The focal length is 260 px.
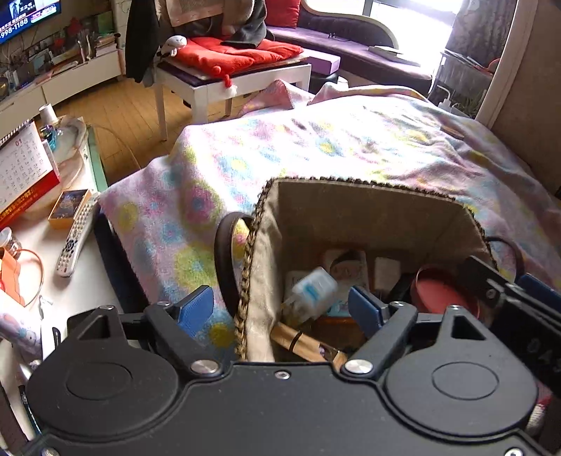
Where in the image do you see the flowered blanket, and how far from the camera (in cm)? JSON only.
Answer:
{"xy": [316, 140], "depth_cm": 49.3}

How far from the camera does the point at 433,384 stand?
0.05 meters

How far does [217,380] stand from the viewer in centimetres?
5.6

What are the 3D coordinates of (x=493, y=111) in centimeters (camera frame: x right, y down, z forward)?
(69.9, -39.2, 59.2)

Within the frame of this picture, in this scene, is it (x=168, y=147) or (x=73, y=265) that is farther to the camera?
(x=168, y=147)

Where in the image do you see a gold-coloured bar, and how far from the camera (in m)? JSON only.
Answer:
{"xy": [302, 346], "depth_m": 0.190}

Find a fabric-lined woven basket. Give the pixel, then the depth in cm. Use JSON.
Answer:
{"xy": [351, 186], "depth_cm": 24.7}

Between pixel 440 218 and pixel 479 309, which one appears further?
pixel 440 218

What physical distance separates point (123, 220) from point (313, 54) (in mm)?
1074

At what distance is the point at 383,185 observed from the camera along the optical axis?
0.819 feet

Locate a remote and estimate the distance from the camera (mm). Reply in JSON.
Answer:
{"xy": [75, 242], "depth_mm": 360}

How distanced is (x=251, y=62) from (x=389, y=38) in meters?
1.25

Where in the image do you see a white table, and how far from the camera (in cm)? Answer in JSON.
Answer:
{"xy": [237, 81], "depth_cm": 63.2}

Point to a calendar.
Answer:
[21,168]

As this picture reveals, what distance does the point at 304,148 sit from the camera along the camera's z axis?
47.2 centimetres

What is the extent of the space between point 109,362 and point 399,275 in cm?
27.3

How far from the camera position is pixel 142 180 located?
0.39m

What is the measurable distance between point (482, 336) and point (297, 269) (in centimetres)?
22.8

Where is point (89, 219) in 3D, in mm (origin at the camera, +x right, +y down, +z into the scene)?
(-362, -17, 391)

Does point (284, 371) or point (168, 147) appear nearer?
point (284, 371)

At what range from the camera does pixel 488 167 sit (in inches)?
19.11

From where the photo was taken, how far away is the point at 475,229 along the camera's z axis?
0.22 meters

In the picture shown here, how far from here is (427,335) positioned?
84 millimetres
